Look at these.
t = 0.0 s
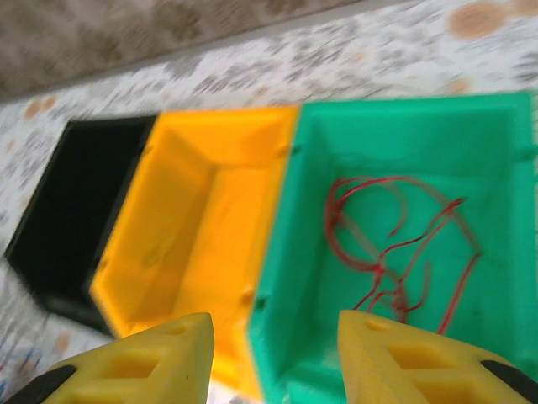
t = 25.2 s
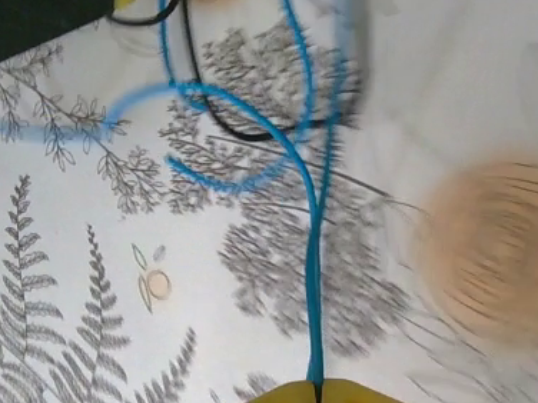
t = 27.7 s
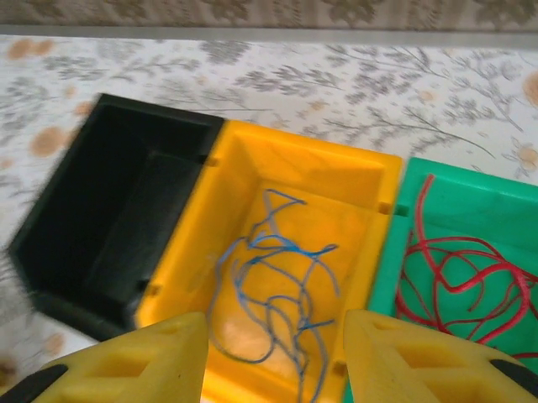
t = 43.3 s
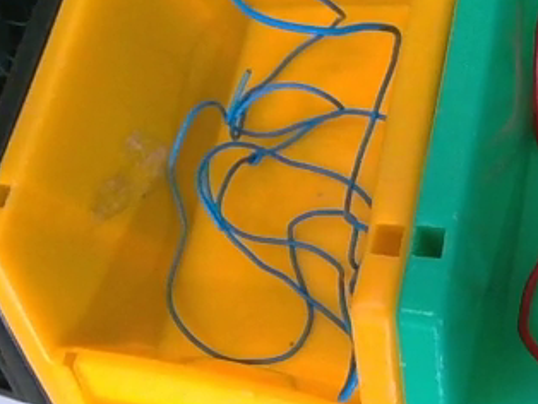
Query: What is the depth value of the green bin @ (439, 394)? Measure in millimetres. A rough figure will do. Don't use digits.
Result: one hundred forty-five millimetres
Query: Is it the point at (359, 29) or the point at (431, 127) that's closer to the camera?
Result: the point at (431, 127)
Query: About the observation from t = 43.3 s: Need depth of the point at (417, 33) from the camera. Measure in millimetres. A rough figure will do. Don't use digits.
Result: one hundred sixty-five millimetres
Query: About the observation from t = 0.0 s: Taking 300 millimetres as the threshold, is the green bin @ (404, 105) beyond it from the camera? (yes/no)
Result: no
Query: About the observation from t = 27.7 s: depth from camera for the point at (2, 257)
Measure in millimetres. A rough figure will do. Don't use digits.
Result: three hundred twenty-five millimetres
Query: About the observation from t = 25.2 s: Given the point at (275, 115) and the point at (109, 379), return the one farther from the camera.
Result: the point at (109, 379)
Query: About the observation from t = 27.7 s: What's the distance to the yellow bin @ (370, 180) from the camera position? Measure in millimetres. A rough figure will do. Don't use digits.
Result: two hundred eleven millimetres
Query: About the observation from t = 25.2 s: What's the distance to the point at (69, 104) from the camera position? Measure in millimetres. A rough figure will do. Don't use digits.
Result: one hundred sixty-seven millimetres
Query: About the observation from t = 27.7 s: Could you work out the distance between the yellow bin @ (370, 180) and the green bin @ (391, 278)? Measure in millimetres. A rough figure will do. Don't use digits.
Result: sixty-eight millimetres
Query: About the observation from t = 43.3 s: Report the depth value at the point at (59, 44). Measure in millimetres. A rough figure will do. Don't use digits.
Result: two hundred sixteen millimetres
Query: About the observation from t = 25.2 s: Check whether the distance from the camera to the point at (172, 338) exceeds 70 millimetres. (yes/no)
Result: yes
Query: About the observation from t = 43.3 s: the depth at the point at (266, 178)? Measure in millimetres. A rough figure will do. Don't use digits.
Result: two hundred fifty-four millimetres
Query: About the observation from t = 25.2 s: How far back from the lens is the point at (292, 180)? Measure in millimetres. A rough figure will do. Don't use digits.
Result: one hundred thirty-eight millimetres
